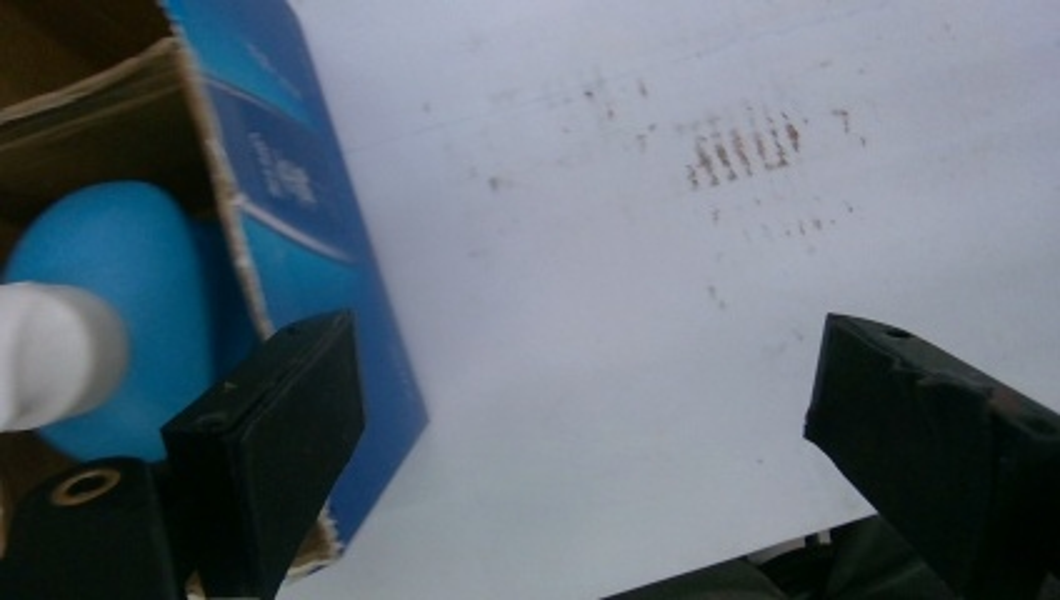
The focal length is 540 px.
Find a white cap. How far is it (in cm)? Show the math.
Pixel: (63, 338)
Edges: (65, 286), (65, 416)
Apparent size = 416 - 286 = 130 px
Real size ≈ 3.2 cm
Distance from the camera = focal length · real size / apparent size = 540 · 3.2 / 130 = 13.3 cm
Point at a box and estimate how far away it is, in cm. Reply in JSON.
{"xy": [161, 93], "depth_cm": 16.3}
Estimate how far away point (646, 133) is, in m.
0.32
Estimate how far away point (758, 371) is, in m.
0.33
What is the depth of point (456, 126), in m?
0.31
